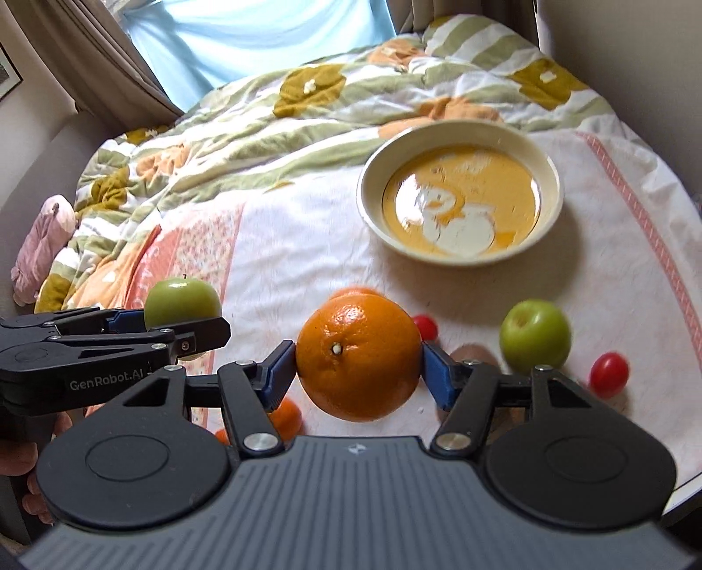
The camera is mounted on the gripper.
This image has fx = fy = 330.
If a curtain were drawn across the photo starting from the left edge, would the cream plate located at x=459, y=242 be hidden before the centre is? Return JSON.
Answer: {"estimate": "no"}
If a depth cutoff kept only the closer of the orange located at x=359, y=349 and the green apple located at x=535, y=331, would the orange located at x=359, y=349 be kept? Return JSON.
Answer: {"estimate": "yes"}
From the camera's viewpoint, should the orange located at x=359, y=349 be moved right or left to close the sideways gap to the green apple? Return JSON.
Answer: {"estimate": "right"}
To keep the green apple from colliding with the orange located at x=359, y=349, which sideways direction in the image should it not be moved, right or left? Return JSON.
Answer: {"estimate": "left"}
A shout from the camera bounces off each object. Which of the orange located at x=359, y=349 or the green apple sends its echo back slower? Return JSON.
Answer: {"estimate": "the green apple"}
